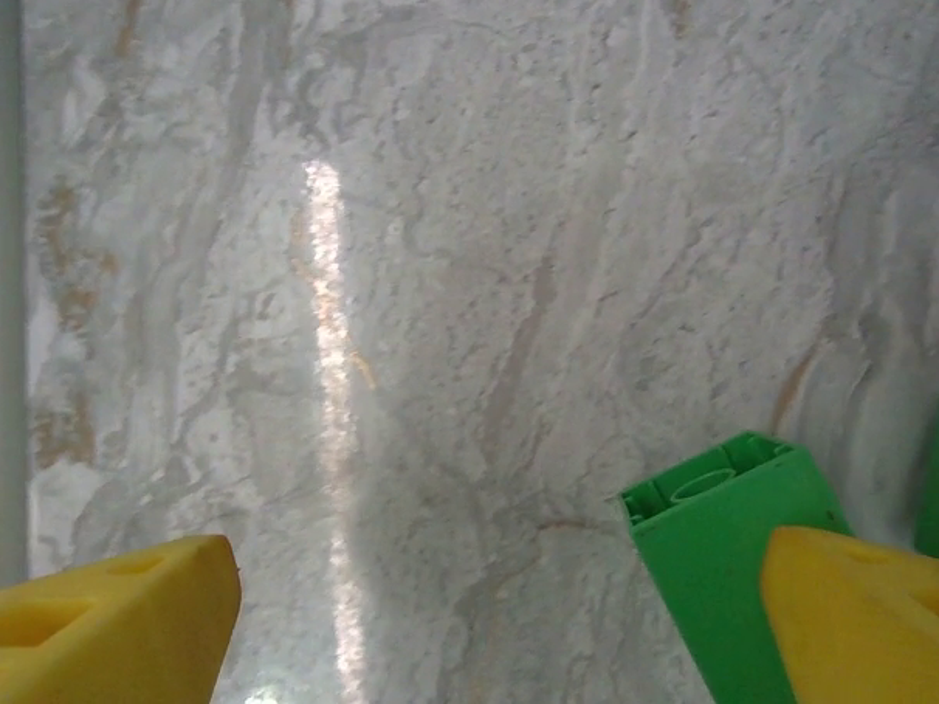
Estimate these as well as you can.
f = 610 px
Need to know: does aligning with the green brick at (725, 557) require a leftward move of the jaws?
no

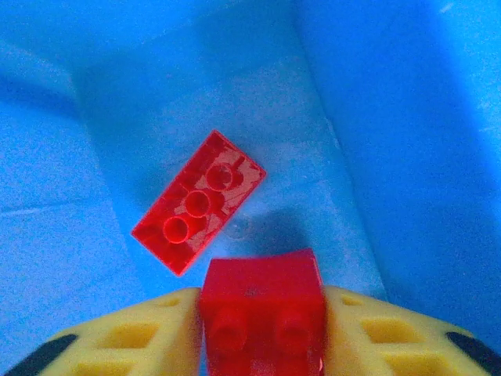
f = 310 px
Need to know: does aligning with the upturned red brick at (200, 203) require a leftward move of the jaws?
yes

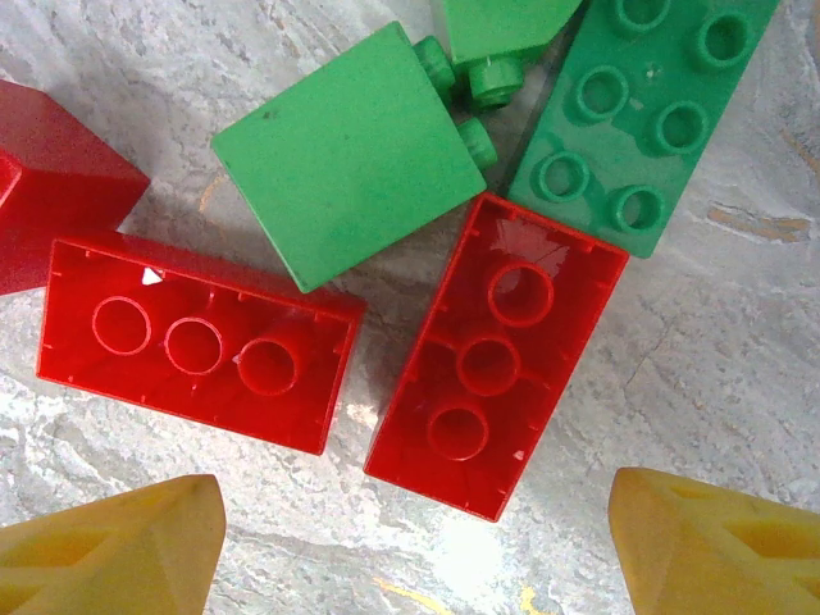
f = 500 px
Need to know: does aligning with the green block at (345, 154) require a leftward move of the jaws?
yes

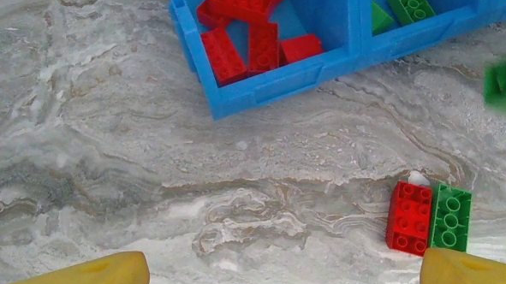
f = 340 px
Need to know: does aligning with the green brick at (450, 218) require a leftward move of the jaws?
no

